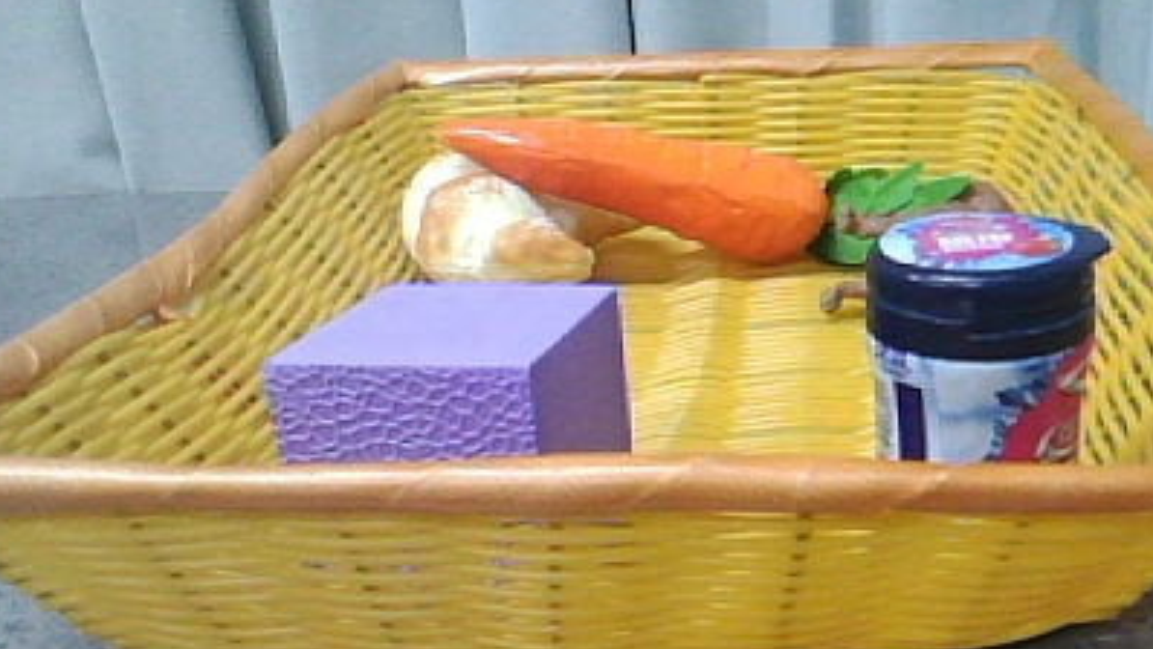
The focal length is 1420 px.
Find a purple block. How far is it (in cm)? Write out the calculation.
Location: (447, 378)
Endpoints: (264, 376), (623, 365)
Size in pixels = sqrt((623 - 264)^2 + (376 - 365)^2) = 359 px
Physical size ≈ 8.0 cm
Depth = focal length * physical size / size in pixels = 1420 * 8.0 / 359 = 31.6 cm
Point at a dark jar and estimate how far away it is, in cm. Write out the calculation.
Location: (983, 337)
Endpoints: (868, 324), (1092, 352)
Size in pixels = sqrt((1092 - 868)^2 + (352 - 324)^2) = 226 px
Physical size ≈ 4.6 cm
Depth = focal length * physical size / size in pixels = 1420 * 4.6 / 226 = 28.9 cm
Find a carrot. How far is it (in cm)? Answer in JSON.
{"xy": [650, 192], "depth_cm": 50.9}
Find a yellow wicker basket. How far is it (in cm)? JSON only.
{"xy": [638, 543], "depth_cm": 25.9}
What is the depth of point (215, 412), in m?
0.381
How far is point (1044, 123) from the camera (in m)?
0.540
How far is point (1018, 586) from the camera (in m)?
0.278
